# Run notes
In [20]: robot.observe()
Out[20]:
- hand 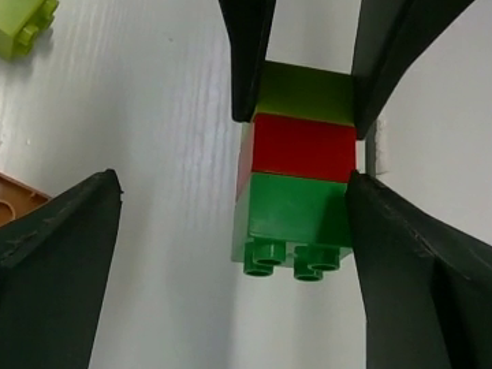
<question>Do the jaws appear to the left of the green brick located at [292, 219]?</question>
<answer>Yes</answer>
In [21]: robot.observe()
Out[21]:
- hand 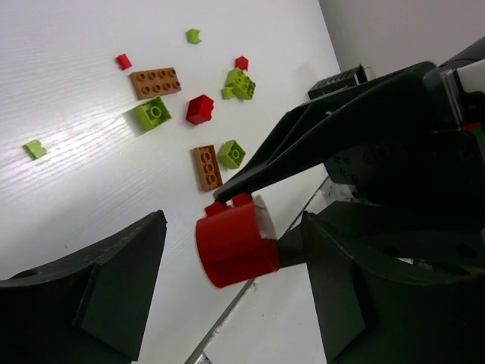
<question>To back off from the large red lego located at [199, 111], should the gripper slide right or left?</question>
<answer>Right</answer>
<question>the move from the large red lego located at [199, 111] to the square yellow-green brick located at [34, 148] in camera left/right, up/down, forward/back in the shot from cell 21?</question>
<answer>136 mm to the left / 62 mm down / 121 mm back</answer>
